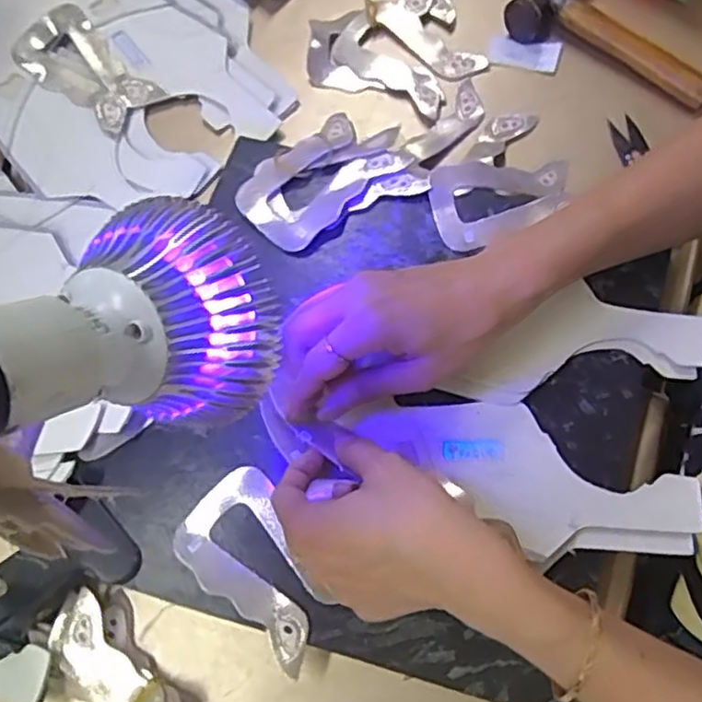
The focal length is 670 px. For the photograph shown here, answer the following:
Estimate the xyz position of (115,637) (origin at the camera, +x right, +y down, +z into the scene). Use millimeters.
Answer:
(-138, 170, 397)

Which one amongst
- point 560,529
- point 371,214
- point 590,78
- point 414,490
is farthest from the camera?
point 590,78

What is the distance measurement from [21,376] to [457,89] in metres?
0.41

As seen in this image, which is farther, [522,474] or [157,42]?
[157,42]

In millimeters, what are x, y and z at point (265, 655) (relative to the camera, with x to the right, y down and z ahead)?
(-50, 180, 388)

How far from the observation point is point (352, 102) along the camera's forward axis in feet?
1.71

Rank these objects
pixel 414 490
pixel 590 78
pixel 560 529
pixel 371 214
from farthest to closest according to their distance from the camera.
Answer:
pixel 590 78, pixel 371 214, pixel 560 529, pixel 414 490

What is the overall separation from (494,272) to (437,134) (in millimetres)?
179

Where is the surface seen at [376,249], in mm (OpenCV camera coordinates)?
(18, -66, 443)

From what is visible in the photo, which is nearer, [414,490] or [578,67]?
[414,490]

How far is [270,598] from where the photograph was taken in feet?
1.23

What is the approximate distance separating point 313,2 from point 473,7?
12.8 centimetres

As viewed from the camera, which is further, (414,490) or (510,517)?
(510,517)

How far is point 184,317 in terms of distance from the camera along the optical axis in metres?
0.26

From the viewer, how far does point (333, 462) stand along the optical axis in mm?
372

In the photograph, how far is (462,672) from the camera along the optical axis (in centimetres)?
34.8

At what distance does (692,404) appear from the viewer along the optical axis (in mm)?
387

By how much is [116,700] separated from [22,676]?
5.5cm

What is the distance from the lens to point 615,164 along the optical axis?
1.540 ft

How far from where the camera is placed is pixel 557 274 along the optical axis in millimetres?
358

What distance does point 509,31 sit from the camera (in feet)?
1.71

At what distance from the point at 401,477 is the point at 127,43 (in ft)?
1.36

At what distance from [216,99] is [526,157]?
235 mm
